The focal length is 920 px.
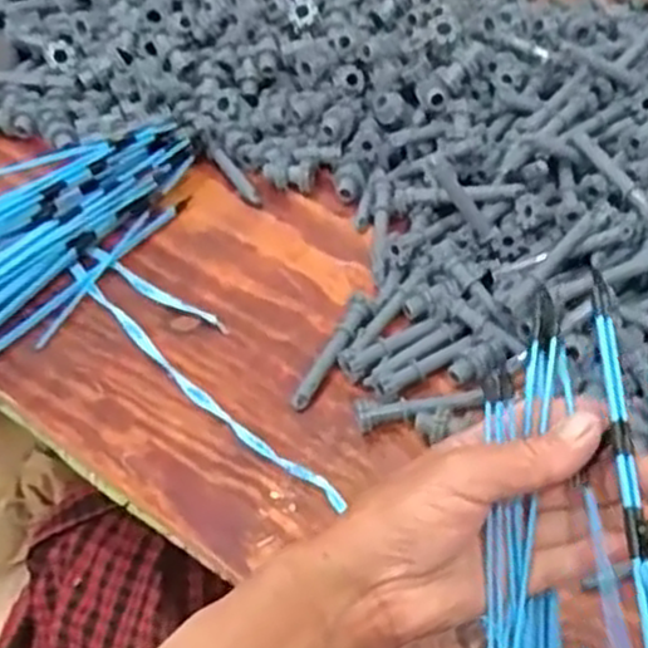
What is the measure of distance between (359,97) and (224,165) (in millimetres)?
123

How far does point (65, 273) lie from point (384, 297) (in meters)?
0.236

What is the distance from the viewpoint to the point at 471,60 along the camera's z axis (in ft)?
2.435

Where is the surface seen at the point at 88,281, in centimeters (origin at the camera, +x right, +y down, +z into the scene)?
(-17.0, -2.7, 70.3)

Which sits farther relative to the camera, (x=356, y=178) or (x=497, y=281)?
(x=356, y=178)

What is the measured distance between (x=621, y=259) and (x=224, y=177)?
1.089 ft

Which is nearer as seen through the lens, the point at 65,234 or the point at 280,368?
the point at 280,368

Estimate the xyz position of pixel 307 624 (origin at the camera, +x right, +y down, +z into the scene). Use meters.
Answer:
(-0.007, 0.121, 0.356)

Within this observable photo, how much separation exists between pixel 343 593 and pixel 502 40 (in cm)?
56.4

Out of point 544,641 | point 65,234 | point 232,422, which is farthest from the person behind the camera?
point 65,234

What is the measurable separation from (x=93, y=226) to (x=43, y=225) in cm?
3.5

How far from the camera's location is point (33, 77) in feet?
2.825

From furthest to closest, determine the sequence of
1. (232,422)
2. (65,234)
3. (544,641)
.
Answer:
(65,234)
(232,422)
(544,641)

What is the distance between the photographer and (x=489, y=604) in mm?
373

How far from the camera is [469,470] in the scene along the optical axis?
1.152ft

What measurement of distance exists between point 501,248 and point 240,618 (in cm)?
37.1

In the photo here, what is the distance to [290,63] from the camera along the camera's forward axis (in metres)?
0.802

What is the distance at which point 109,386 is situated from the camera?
64.1 cm

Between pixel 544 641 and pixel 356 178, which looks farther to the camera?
pixel 356 178

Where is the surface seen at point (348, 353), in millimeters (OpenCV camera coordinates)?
(17, 21, 617)

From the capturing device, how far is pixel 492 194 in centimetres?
68.5

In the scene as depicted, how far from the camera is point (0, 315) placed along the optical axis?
2.224 feet

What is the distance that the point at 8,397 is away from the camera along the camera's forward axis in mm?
643
